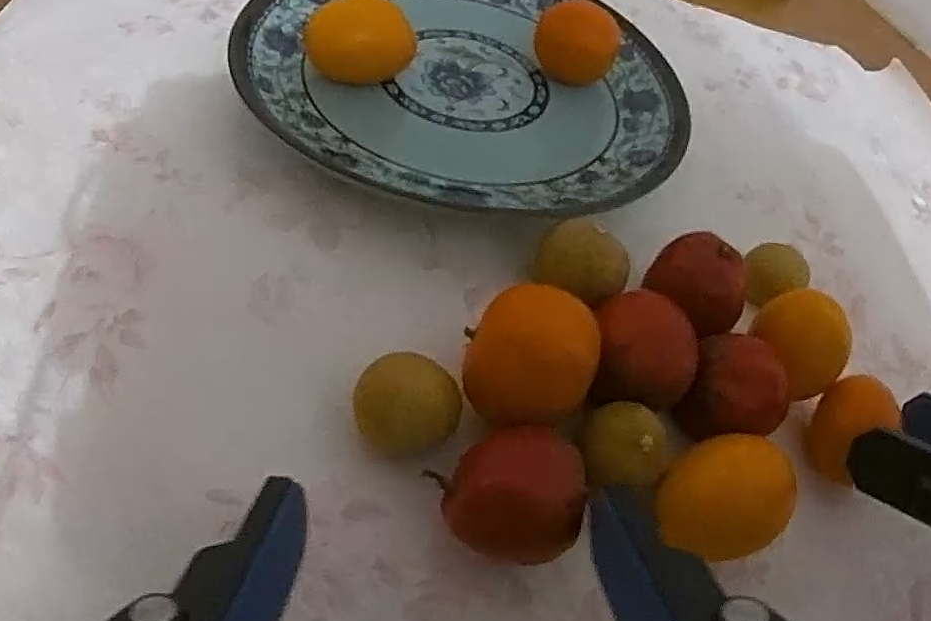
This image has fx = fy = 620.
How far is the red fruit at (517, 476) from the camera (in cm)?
13.1
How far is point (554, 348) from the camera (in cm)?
13.5
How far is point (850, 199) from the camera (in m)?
0.243
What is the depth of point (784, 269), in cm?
18.4
